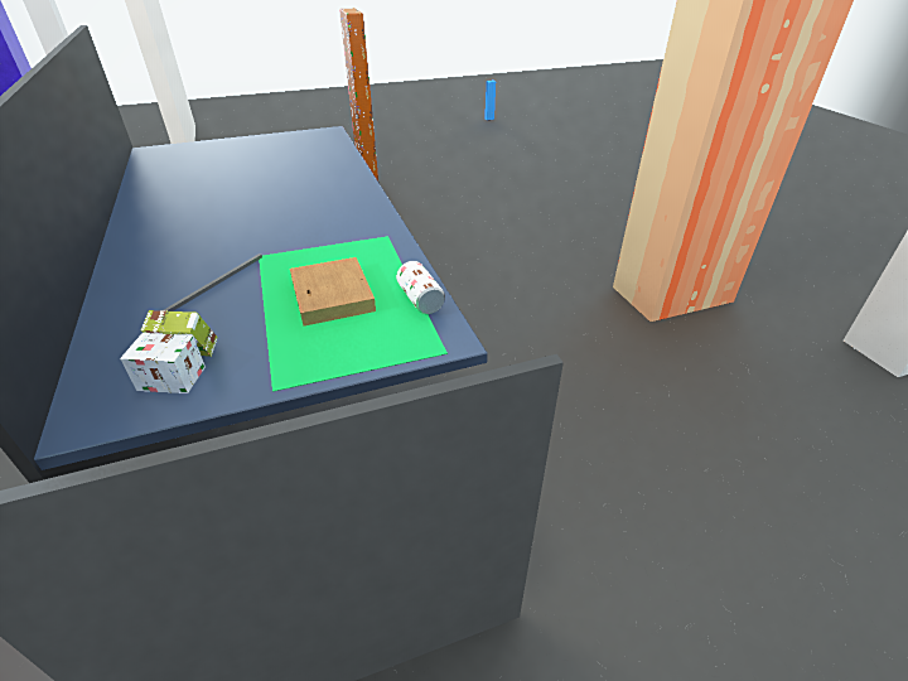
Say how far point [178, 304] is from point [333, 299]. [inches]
13.4
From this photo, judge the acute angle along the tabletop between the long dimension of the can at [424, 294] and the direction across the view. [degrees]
65
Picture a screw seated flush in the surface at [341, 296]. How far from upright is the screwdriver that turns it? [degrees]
0
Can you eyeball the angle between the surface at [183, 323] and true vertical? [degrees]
68
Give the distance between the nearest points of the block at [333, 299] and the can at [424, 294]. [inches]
2.5
